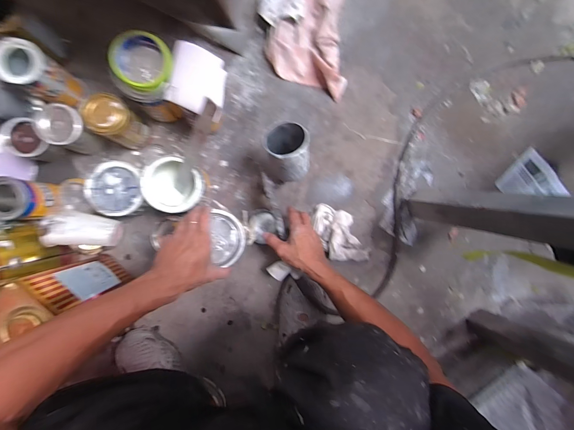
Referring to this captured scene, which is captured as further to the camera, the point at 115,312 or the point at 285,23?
the point at 285,23

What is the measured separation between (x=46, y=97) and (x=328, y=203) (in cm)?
62.4

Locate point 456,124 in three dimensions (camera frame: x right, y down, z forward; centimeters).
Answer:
(44.7, -23.9, 72.9)

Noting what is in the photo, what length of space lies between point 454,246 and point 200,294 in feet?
2.162

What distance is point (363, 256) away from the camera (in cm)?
66.7

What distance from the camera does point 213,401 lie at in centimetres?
61.1

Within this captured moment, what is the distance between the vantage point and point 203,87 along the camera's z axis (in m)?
0.490

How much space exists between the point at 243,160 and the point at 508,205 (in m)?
0.515

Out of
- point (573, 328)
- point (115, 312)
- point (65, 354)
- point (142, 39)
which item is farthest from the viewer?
point (573, 328)

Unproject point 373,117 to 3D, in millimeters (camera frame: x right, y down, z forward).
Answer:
(220, -245, 699)

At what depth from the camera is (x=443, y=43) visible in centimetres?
72.5

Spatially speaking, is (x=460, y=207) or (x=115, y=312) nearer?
(x=115, y=312)

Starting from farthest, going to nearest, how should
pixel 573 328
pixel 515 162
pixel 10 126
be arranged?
pixel 515 162, pixel 573 328, pixel 10 126

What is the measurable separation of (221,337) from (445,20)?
99.5 cm

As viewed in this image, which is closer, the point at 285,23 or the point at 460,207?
the point at 460,207

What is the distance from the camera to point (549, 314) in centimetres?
65.0

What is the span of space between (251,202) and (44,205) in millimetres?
394

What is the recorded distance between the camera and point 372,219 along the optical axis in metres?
0.687

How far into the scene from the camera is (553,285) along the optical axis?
713mm

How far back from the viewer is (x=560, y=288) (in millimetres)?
698

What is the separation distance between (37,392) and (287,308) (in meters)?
0.439

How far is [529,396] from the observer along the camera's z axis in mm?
553

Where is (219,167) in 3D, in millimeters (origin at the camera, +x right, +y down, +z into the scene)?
(-158, -110, 646)
